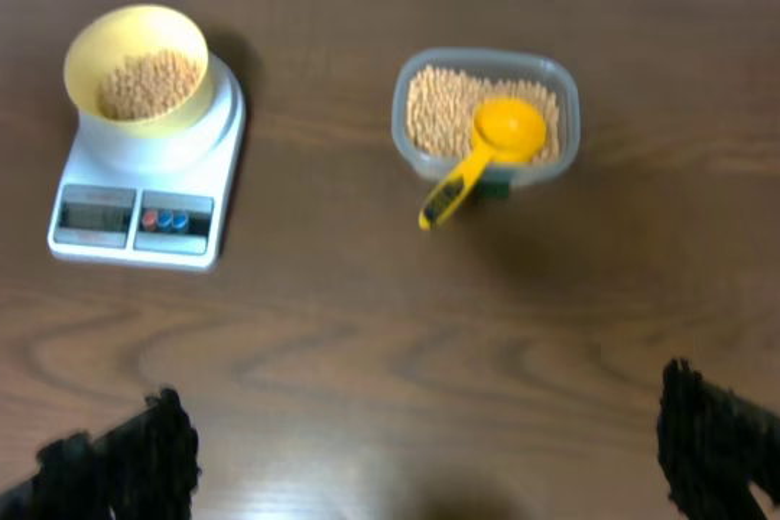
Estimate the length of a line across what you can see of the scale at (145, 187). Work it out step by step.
True size ≈ 15.6 cm
Edge pixels: (73, 144), (231, 176)
Size in the image = sqrt((231 - 73)^2 + (176 - 144)^2) = 161 px
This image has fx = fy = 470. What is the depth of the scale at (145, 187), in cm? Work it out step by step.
Distance from the camera = focal length * true size / size in the image = 470 * 15.6 / 161 = 45.5 cm
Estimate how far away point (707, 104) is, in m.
0.496
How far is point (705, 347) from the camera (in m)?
0.417
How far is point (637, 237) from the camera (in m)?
0.448
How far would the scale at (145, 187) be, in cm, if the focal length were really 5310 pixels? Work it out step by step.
Distance from the camera = focal length * true size / size in the image = 5310 * 15.6 / 161 = 514.5 cm
